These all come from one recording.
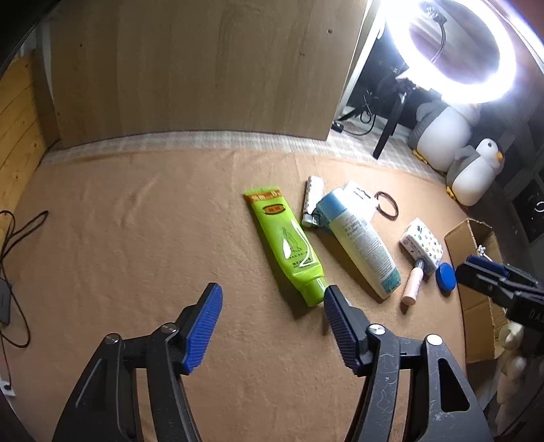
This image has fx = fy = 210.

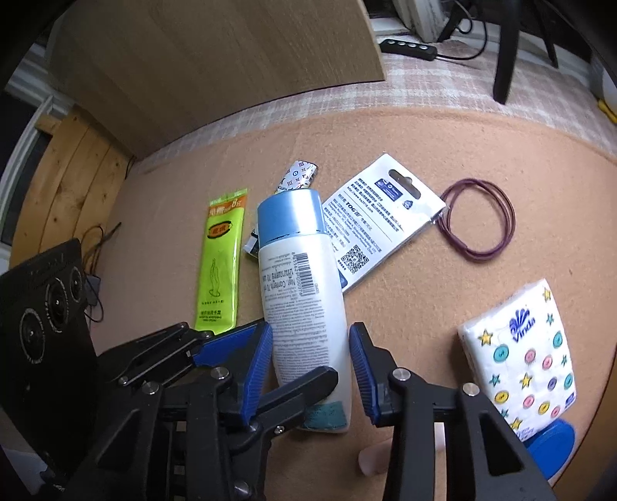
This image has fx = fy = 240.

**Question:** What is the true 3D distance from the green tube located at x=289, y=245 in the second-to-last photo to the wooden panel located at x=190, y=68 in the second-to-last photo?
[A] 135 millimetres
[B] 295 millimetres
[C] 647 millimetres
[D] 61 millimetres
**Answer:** [B] 295 millimetres

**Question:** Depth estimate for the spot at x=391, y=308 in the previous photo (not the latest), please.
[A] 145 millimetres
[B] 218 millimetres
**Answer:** [B] 218 millimetres

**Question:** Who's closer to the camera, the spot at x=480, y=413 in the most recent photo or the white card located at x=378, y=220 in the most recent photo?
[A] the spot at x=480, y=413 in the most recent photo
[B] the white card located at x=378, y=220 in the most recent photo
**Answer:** [A] the spot at x=480, y=413 in the most recent photo

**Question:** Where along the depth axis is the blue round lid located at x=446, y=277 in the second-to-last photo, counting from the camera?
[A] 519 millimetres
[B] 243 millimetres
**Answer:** [B] 243 millimetres

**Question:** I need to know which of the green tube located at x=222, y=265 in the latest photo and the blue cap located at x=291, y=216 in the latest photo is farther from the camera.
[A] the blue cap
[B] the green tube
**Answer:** [B] the green tube

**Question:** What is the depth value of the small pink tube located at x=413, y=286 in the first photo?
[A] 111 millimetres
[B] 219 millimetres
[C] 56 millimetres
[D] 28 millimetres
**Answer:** [B] 219 millimetres

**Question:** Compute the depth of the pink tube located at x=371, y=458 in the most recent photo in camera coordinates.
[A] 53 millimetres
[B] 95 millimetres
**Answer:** [B] 95 millimetres

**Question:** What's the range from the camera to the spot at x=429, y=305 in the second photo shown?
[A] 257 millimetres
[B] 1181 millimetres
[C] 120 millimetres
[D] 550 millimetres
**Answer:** [C] 120 millimetres

